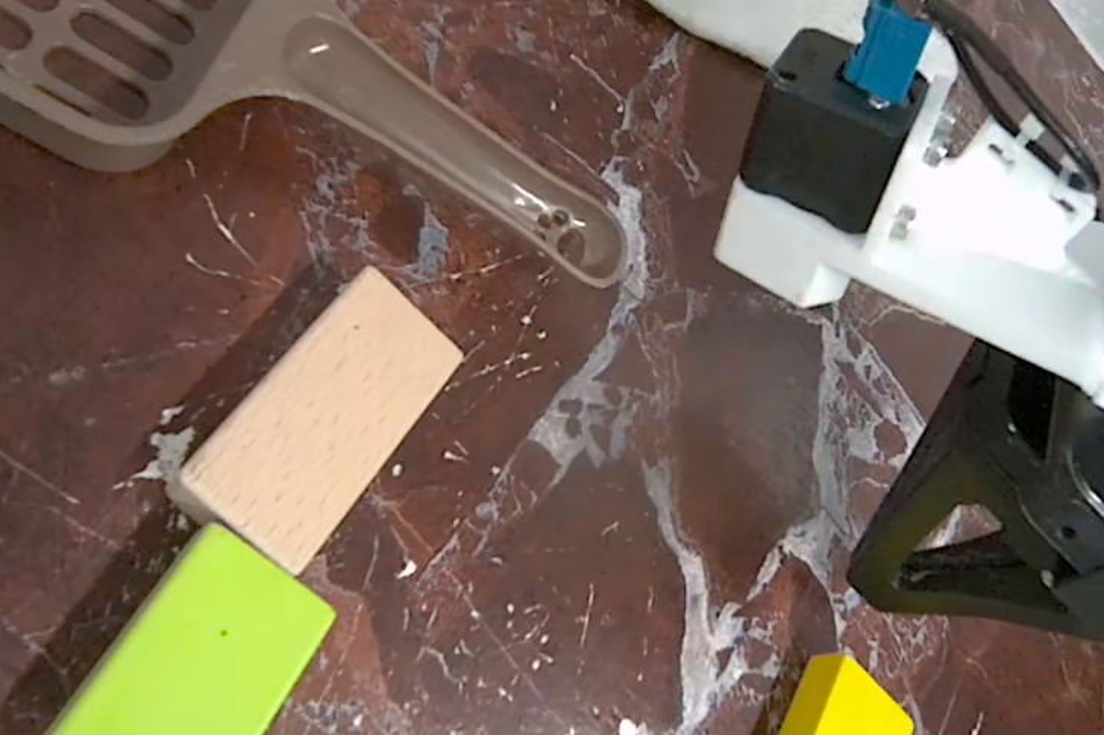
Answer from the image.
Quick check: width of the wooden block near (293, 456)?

approximately 0.029 m

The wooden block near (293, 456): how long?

approximately 0.057 m

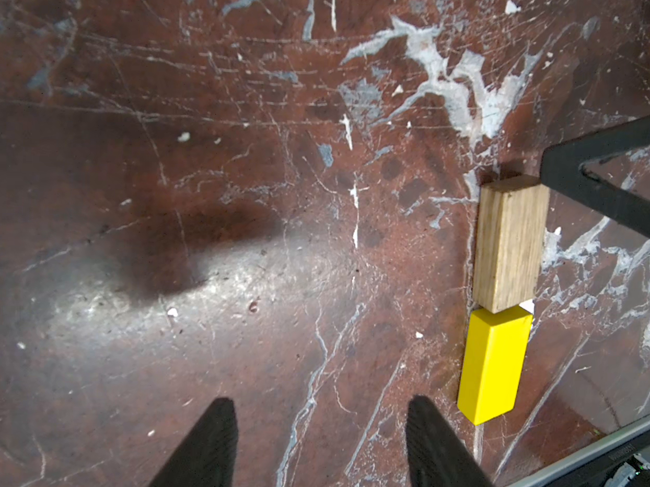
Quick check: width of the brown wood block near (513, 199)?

approximately 0.033 m

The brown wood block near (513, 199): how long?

approximately 0.062 m

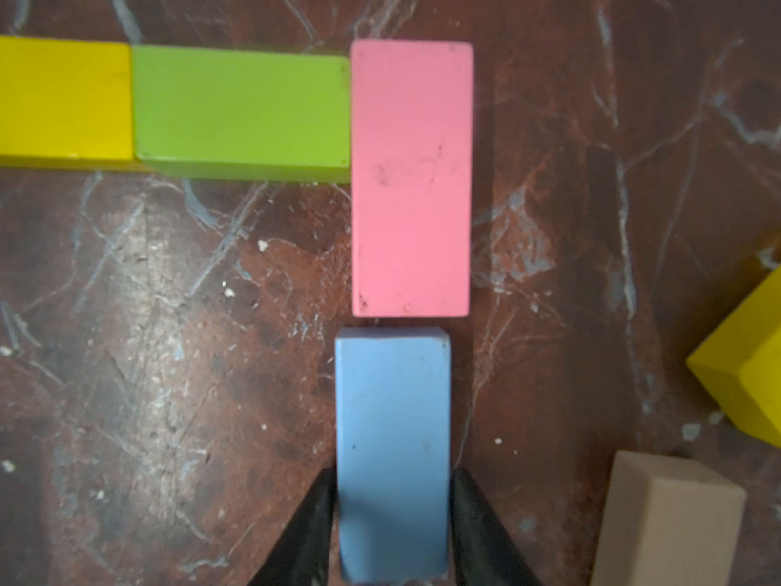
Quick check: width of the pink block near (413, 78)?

approximately 0.028 m

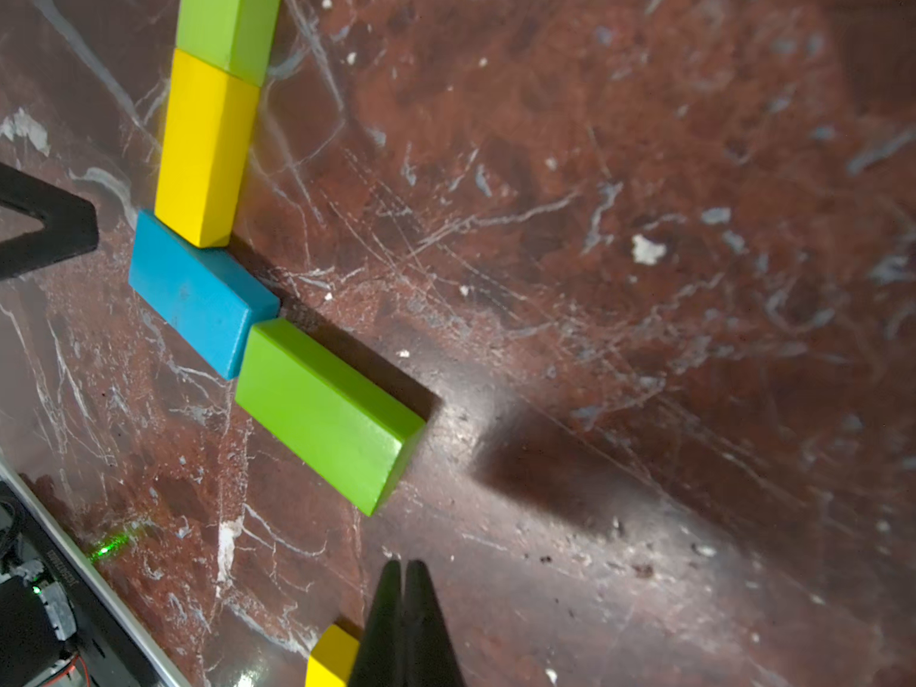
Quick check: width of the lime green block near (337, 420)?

approximately 0.032 m

